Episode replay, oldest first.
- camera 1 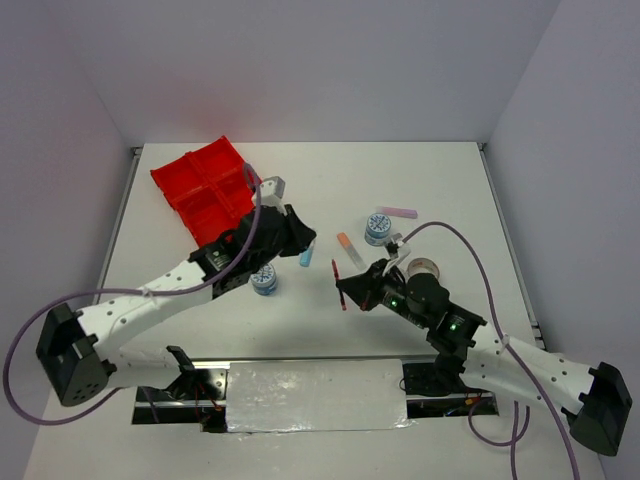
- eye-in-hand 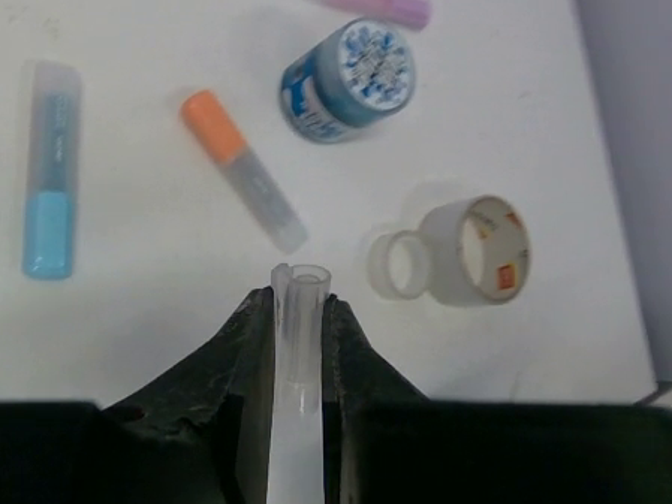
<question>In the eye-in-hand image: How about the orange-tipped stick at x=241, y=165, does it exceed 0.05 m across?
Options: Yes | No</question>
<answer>No</answer>
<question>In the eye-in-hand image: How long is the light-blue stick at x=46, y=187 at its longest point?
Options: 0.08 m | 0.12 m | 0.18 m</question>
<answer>0.12 m</answer>
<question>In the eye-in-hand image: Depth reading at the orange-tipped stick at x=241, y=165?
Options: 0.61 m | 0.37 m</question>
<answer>0.37 m</answer>
